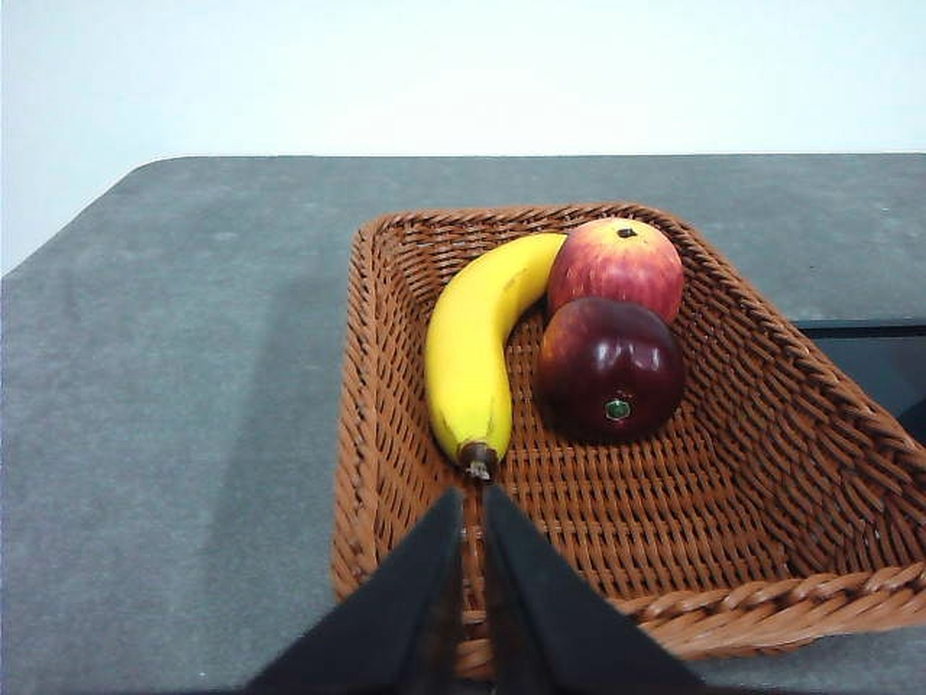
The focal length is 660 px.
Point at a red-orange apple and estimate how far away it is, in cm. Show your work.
Position in the image: (615, 265)
Edges: (554, 263), (684, 273)
Span in pixels = √((684 - 554)² + (273 - 263)²) = 130 px
Actual span ≈ 6.5 cm
Depth = focal length × actual span / span in pixels = 660 × 6.5 / 130 = 33.0 cm
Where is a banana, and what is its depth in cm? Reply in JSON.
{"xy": [469, 348], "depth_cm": 29.1}
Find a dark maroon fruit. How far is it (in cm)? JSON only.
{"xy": [609, 365], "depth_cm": 27.2}
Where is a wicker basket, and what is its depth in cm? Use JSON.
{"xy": [378, 435], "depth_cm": 23.8}
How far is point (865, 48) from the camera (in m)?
0.69
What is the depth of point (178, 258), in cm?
48.2
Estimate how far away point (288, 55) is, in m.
0.65
